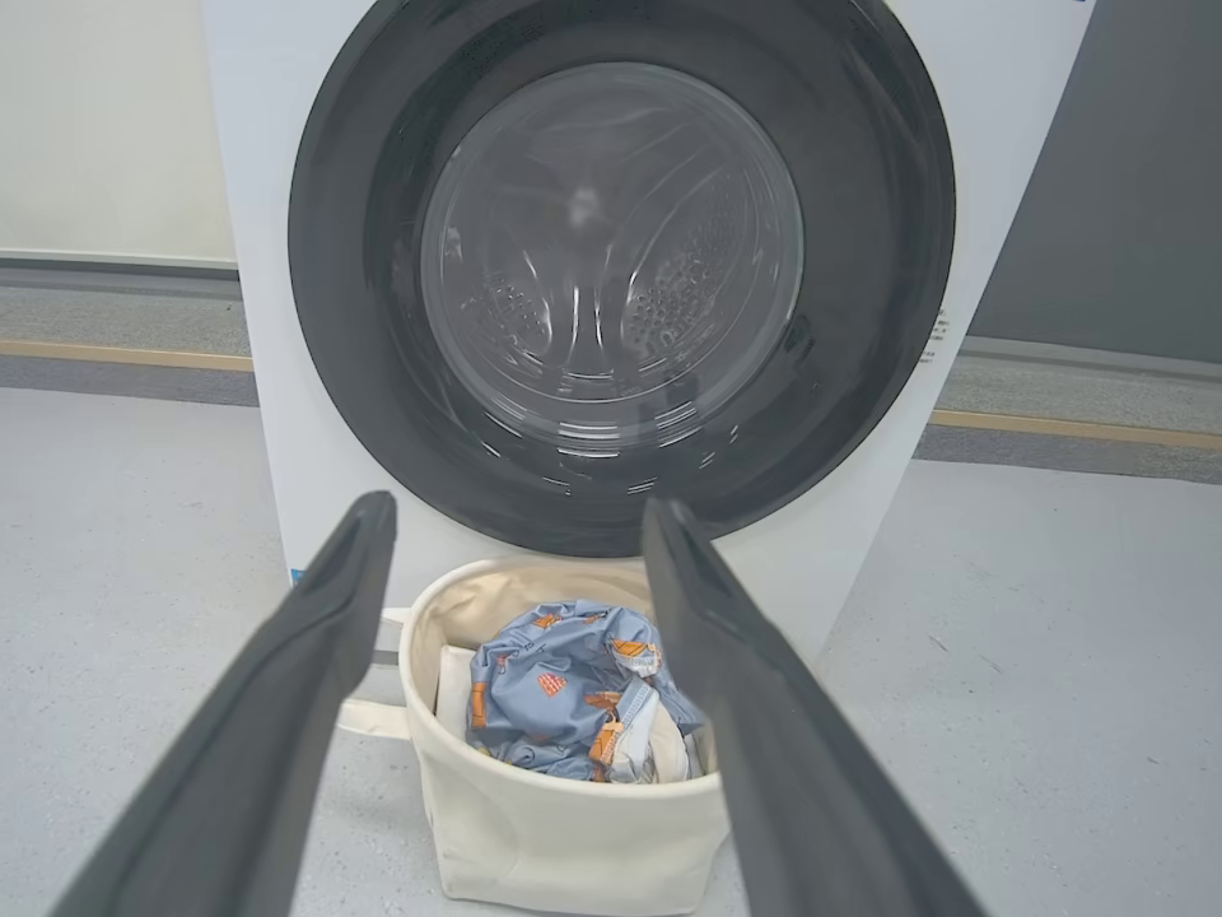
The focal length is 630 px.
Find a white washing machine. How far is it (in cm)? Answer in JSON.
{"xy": [619, 220], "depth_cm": 48.8}
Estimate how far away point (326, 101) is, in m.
0.421
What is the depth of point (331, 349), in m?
0.509
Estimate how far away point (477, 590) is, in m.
0.616
